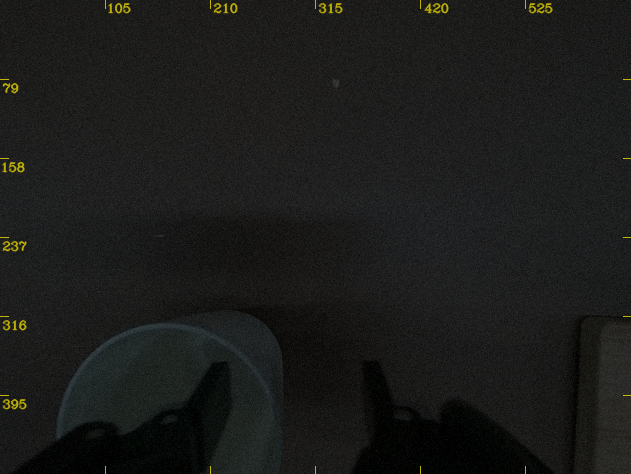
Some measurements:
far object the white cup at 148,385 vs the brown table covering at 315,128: The brown table covering.
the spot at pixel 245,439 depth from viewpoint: 17.6cm.
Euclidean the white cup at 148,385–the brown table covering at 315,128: 15.2cm.
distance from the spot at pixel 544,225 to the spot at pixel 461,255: 4.7cm.
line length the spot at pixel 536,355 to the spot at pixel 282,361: 13.6cm.
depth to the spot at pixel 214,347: 20.7cm.
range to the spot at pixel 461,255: 20.4cm.
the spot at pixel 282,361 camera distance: 20.6cm.
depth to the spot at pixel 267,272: 20.7cm.
